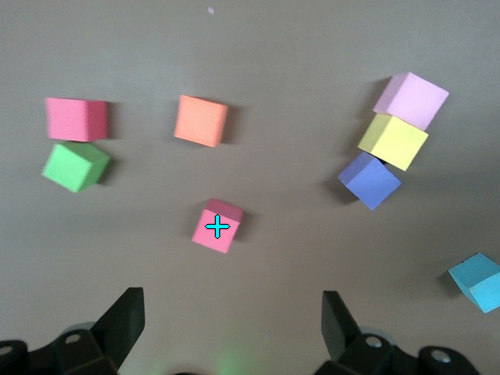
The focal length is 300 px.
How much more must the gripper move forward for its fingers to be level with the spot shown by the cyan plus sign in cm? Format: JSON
{"answer_cm": 31.7}
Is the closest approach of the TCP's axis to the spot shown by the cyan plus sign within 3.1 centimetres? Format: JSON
{"answer": false}
